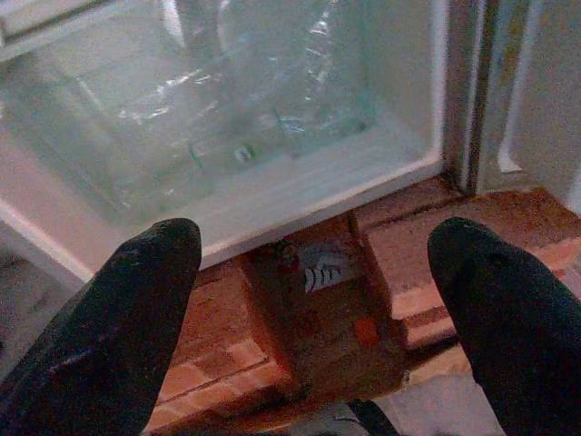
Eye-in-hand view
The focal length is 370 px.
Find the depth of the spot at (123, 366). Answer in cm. 6.2 centimetres
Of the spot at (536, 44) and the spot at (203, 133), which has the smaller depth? the spot at (536, 44)
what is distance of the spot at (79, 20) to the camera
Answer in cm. 29.4 centimetres
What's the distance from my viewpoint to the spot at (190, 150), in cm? 43.4 centimetres
